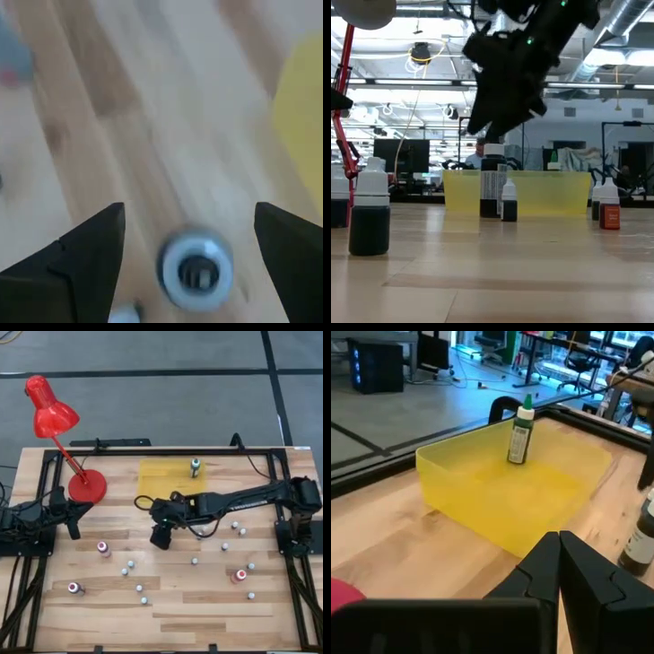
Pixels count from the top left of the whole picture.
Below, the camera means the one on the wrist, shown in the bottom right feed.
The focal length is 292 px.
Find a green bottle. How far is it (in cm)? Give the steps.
Location: (521, 431)
Opposite edges: (514, 464), (529, 394)
Size in the image = √((529 − 514)² + (464 − 394)²) = 72 px
Real size ≈ 12.0 cm
Distance = focal length × real size / size in the image = 292 × 12.0 / 72 = 48.7 cm
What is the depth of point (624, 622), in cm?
4.7
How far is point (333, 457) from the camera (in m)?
1.958
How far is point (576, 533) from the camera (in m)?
0.386
